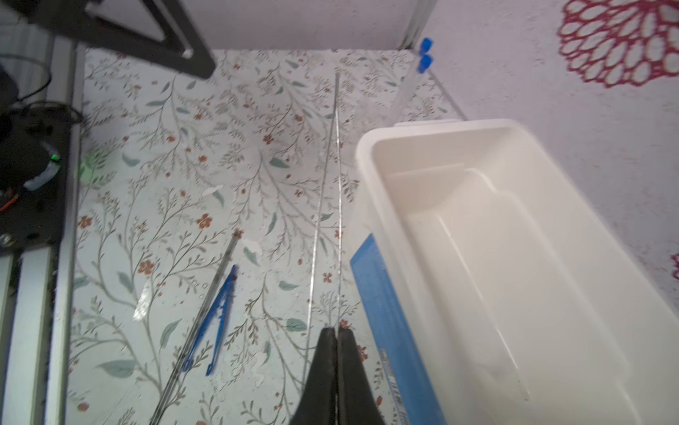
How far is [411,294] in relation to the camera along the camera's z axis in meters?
0.159

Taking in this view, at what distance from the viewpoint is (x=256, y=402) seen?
0.807 ft

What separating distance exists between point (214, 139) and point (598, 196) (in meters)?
0.666

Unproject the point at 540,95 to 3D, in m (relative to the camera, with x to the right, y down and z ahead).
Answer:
(0.398, -0.203, 0.463)

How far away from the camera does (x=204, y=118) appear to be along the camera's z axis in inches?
15.43

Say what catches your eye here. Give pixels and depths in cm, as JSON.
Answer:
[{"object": "white tub", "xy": [440, 128], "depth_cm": 24.1}, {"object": "dark metal tweezers", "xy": [201, 317], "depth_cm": 26.8}]

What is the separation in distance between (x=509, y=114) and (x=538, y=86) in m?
0.067

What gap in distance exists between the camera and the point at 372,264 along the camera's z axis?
232mm

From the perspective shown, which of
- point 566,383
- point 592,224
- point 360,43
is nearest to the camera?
point 592,224

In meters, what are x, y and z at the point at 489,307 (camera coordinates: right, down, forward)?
(0.228, 0.142, 0.354)

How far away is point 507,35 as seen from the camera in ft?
1.607

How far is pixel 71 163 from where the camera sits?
1.010 ft

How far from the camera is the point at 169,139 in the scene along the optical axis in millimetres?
359

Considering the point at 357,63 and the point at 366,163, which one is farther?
the point at 357,63

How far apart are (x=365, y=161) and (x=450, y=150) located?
0.445ft

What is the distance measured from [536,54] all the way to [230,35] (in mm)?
637

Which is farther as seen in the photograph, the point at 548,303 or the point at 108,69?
the point at 108,69

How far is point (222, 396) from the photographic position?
9.52 inches
